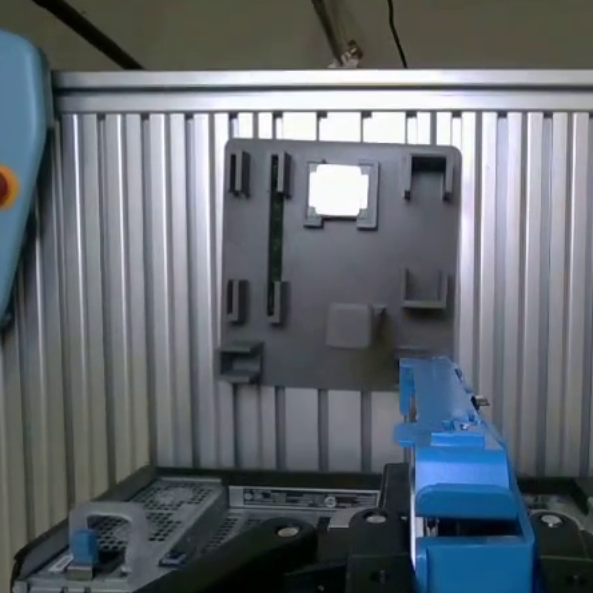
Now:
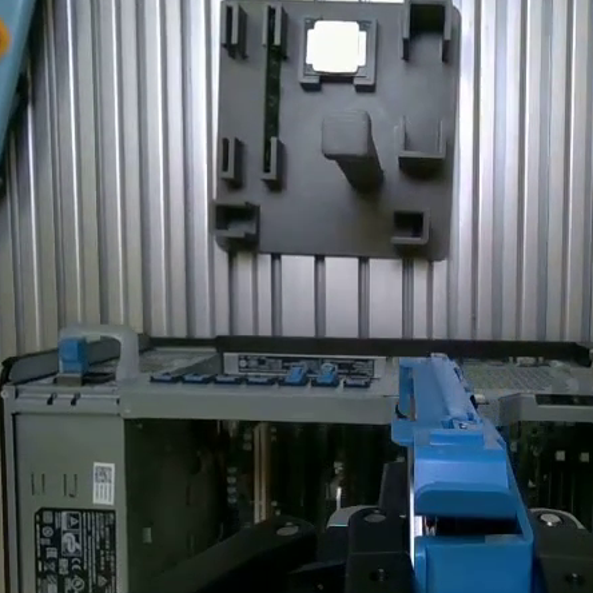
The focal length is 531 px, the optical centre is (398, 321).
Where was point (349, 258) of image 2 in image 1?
[351, 391]
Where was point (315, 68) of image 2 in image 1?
[318, 211]
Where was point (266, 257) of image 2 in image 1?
[270, 389]
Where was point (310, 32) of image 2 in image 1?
[312, 175]
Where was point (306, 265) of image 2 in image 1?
[309, 396]
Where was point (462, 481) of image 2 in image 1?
moved
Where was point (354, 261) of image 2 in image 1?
[356, 393]
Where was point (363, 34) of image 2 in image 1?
[366, 178]
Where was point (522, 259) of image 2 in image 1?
[523, 391]
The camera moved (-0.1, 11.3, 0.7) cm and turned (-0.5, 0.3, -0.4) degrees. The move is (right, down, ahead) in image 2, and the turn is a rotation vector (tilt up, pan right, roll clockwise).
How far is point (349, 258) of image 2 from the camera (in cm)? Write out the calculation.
Same point in image 1: (351, 391)
Lens distortion: small
With the camera's turn undone = (351, 391) rotated by (0.5, -0.3, 0.4) degrees = (348, 386)
Shift in y = 386 − 258 = 128 px
Pixels from centre = 386 − 321 = 65 px
Depth = (focal length × move down − pixels from centre × move ahead) ÷ shift = (531 × 11.3 − 65 × 0.7) ÷ 128 = (6000.3 − 45.5) ÷ 128 = 5954.8 ÷ 128 = 46.5 cm
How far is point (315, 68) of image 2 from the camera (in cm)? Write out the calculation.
Same point in image 1: (318, 211)
Lens distortion: small
With the camera's turn undone = (318, 211) rotated by (0.5, -0.3, 0.4) degrees = (316, 206)
Shift in y = 206 − 68 = 138 px
Pixels from centre = 206 − 321 = -115 px
Depth = (focal length × move down − pixels from centre × move ahead) ÷ shift = (531 × 11.3 − (-115) × 0.7) ÷ 138 = (6000.3 − (-80.5)) ÷ 138 = 6080.8 ÷ 138 = 44.1 cm
